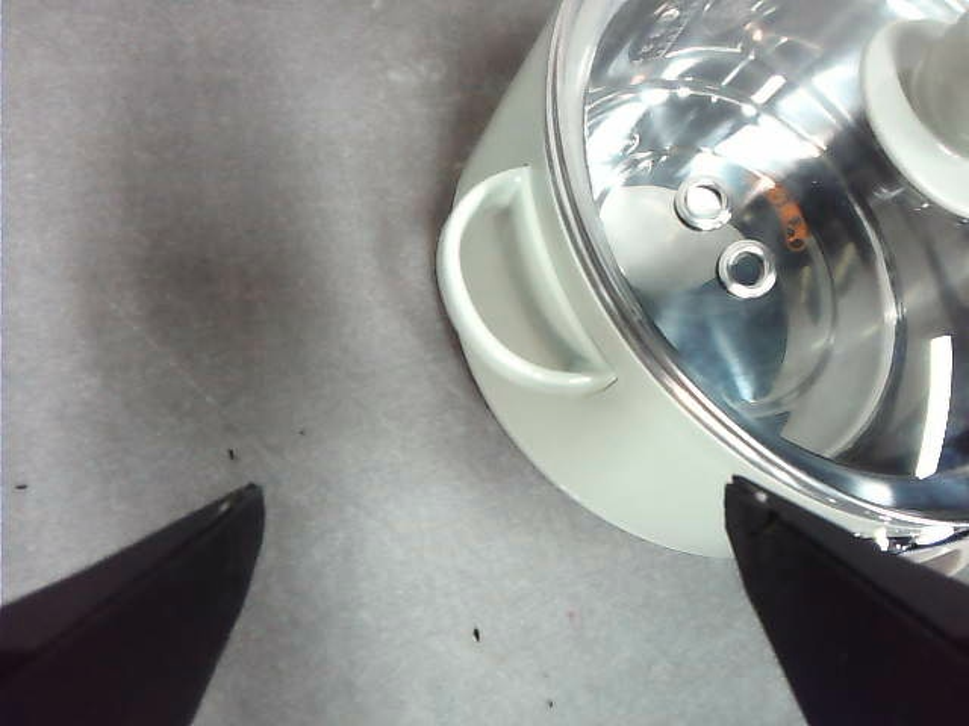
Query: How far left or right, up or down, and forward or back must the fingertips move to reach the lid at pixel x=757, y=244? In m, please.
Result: right 0.136, up 0.004, forward 0.244
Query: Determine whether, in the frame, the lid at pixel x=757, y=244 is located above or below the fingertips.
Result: above
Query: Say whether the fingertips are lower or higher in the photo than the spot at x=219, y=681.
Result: higher
